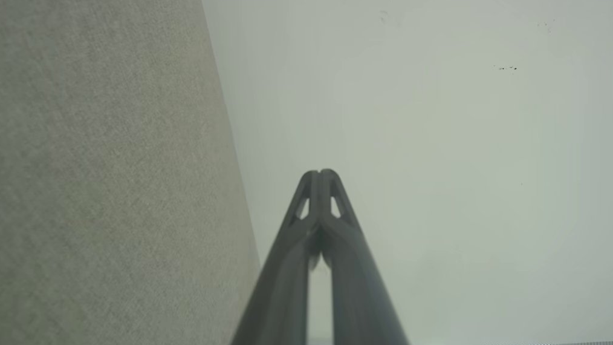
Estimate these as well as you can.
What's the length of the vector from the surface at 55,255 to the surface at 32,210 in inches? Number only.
1.1
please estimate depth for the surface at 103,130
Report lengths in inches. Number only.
7.3
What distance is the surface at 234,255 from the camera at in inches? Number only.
16.5
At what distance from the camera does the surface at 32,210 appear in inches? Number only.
5.7
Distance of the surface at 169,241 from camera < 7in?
No
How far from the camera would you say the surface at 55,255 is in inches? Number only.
6.3
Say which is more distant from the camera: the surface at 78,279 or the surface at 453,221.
surface at 453,221
